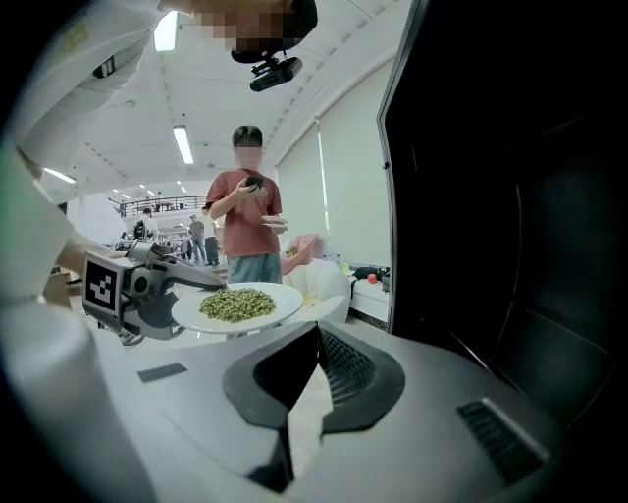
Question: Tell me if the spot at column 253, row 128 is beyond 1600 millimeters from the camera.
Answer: no

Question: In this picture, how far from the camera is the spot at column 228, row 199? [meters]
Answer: about 0.697 meters

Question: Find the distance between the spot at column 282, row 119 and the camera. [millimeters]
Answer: about 1967 millimeters

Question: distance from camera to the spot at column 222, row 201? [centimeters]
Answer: about 70.5 centimeters

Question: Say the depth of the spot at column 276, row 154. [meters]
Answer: about 2.675 meters

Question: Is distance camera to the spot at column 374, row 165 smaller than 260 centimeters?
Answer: yes

